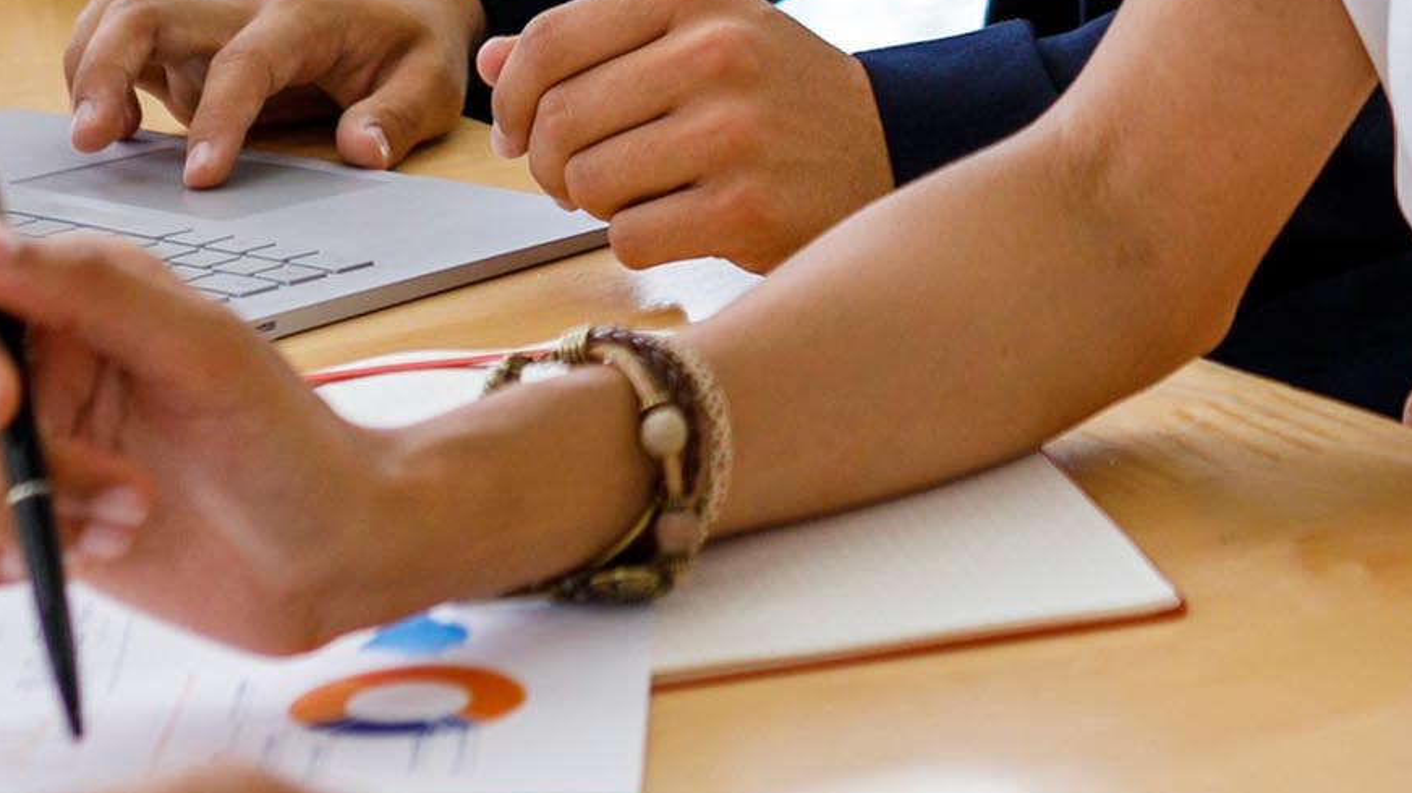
> What's the beaded bracelet at 664,449's width?
0.064m
> How long would a straight line from the beaded bracelet at 664,449 to the white notepad at 865,565 be?
0.056m
